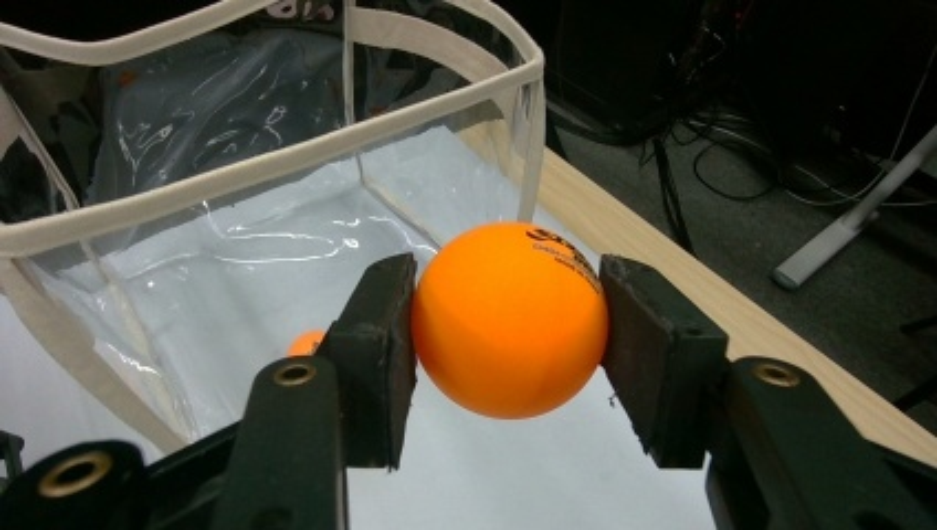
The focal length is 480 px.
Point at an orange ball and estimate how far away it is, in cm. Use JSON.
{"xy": [509, 314], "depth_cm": 7.6}
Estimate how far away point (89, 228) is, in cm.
14.8
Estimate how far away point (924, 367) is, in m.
1.146
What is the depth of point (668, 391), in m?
0.070
